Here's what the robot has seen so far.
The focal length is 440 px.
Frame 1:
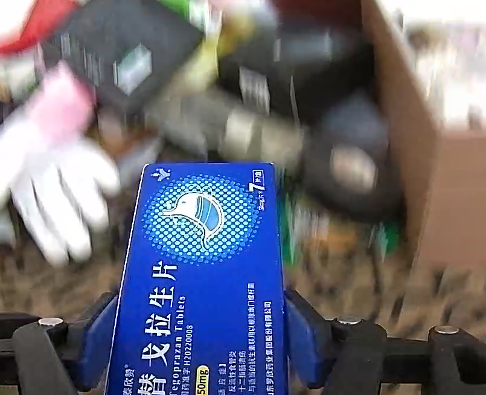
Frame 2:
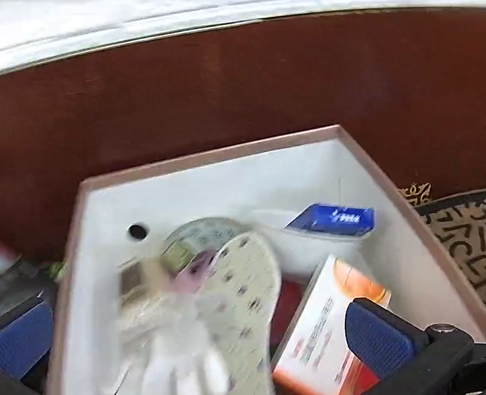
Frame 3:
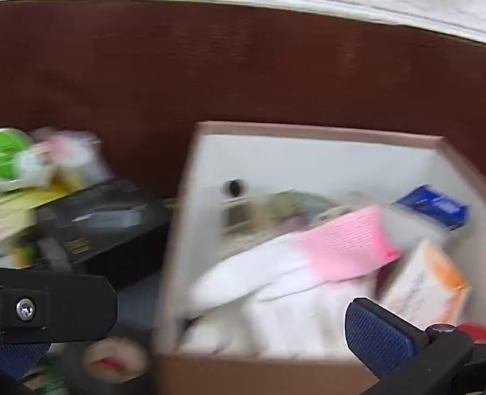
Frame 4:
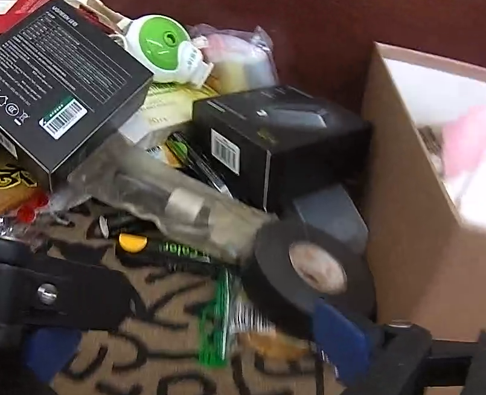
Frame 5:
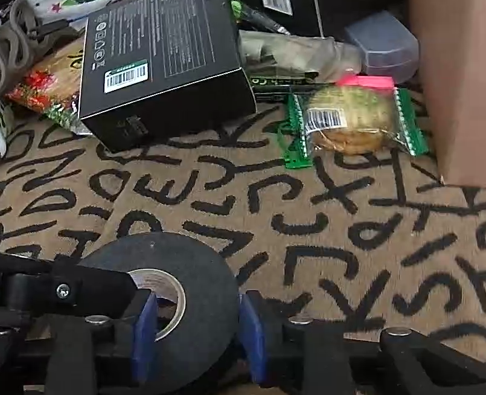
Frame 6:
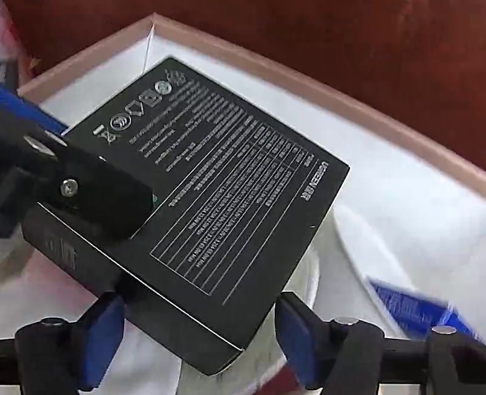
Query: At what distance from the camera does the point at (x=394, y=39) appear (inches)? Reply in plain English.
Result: That's 9 in.
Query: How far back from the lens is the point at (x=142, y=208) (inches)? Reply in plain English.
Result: Roughly 5 in.
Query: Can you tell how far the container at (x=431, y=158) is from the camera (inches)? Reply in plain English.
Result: 10 in, roughly.
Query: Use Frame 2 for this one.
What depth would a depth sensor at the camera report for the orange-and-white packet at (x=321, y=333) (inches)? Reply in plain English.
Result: It's roughly 13 in from the lens.
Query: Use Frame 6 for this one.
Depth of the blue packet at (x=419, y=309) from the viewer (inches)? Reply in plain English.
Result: Maybe 7 in.
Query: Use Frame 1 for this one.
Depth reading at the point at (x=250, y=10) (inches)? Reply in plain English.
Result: About 16 in from the camera.
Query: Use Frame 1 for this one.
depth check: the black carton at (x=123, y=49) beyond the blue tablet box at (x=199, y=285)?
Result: Yes.
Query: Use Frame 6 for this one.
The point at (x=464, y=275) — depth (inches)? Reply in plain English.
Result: Approximately 11 in.
